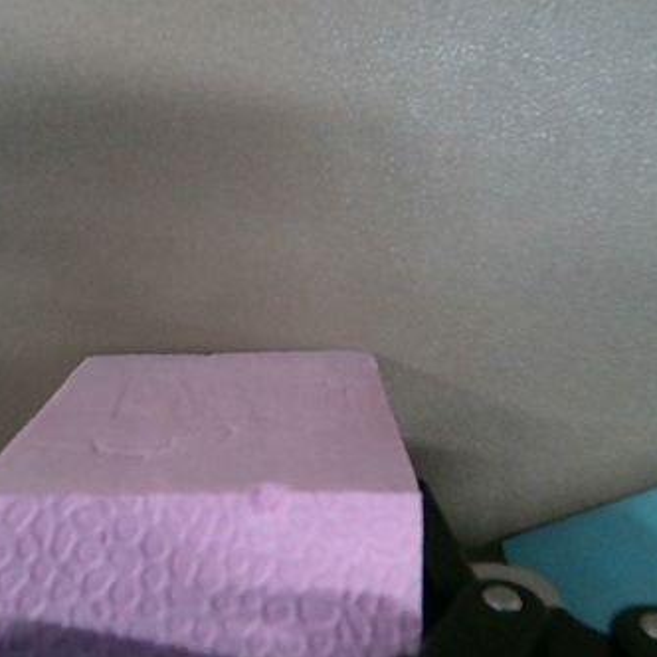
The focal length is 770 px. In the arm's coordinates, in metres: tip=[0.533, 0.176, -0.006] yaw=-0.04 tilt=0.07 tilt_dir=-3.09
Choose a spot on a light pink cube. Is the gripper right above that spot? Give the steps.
Light pink cube: pixel (194, 517)
Going straight down, the gripper lands at: (189, 499)
Offset right in the picture: about 0.009 m
Offset up in the picture: about 0.029 m, ignoring height (the point only appears below the landing spot because of the viewpoint)
Picture right, in the arm's axes = (cos(yaw), sin(yaw)) = (cos(-0.04), sin(-0.04)) = (0.999, -0.040)
Picture up, in the arm's axes = (-sin(yaw), cos(yaw)) = (0.040, 0.999)
Move = offset right * picture right + offset up * picture up = 0.009 * (0.999, -0.040) + 0.029 * (0.040, 0.999) = (0.010, 0.029) m
Goal = tip + move = (0.533, 0.176) + (0.010, 0.029) = (0.543, 0.205) m
Distance to move = sqrt(0.010^2 + 0.029^2) = 0.031 m
Lined up (within 0.02 m)? 0.031 >= 0.02, so no
